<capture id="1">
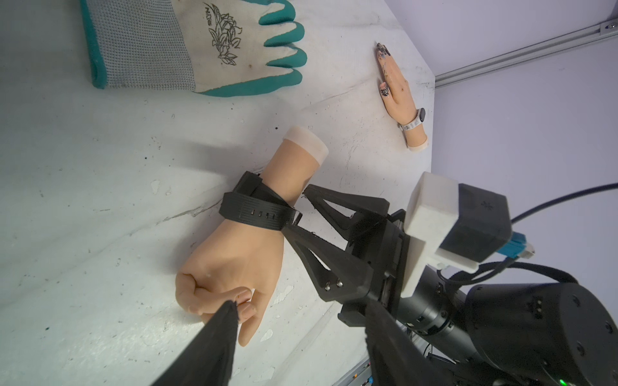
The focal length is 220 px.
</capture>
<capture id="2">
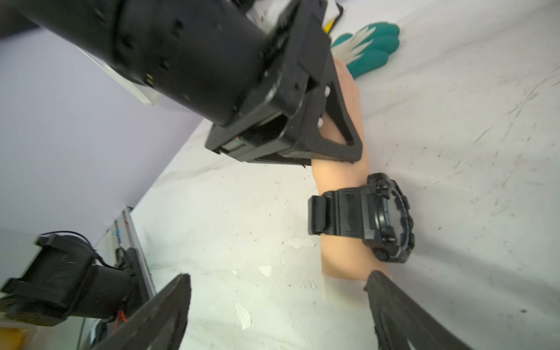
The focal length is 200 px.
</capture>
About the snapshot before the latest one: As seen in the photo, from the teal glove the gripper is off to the right.
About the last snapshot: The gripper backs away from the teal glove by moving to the left.
